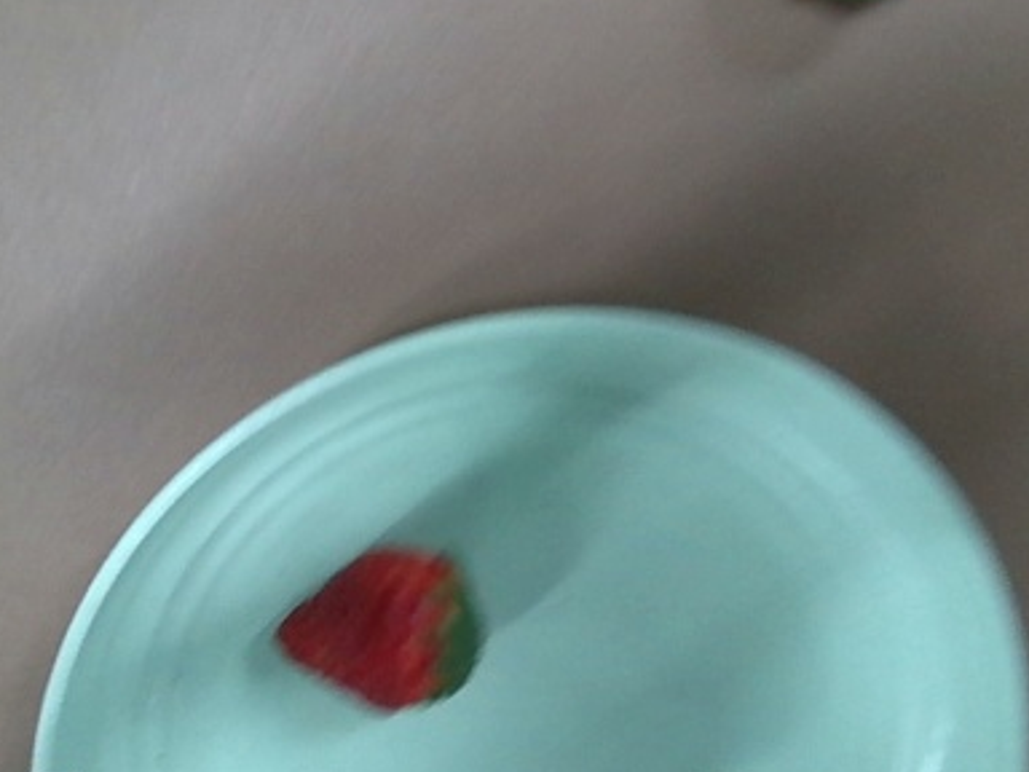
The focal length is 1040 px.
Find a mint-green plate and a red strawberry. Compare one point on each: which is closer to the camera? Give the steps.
Mint-green plate: pixel (730, 574), depth ≈ 21.8 cm
Red strawberry: pixel (389, 628), depth ≈ 18.9 cm
Compare the depths: 18.9 < 21.8
Answer: red strawberry
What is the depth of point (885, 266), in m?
0.215
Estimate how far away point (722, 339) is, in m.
0.192
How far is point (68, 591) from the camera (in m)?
0.210
